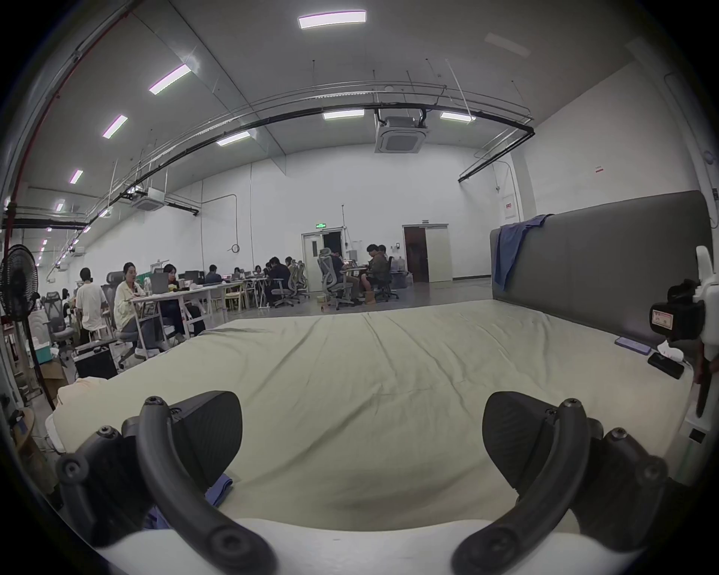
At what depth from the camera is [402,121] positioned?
10.498ft

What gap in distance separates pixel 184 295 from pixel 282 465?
1.774 metres

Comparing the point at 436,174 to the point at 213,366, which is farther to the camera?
the point at 436,174

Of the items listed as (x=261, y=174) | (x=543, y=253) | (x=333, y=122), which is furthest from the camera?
(x=261, y=174)

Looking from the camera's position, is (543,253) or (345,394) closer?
(345,394)

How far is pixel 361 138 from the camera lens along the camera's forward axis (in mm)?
6362

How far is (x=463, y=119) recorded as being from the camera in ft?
15.483

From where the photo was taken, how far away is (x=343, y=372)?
60.6 centimetres

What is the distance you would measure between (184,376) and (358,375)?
0.621 meters

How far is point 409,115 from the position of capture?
456.8cm

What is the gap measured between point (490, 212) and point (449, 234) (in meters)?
2.100

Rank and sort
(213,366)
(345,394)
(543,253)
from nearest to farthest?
(345,394)
(213,366)
(543,253)

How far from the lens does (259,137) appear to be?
15.171 feet

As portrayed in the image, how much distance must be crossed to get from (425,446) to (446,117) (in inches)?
294.38

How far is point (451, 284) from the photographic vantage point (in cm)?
647.2

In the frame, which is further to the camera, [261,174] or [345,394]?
[261,174]

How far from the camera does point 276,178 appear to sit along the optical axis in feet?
22.682

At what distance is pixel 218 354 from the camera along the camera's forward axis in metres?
0.763

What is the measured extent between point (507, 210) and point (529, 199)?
3.465 feet

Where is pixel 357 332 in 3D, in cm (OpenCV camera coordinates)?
(-1.4, 20.8, 98.7)

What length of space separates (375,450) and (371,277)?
13.795 feet

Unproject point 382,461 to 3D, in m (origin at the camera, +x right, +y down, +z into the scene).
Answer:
(0.037, 0.285, 0.274)

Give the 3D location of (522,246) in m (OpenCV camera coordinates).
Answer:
(0.933, -0.242, 0.982)
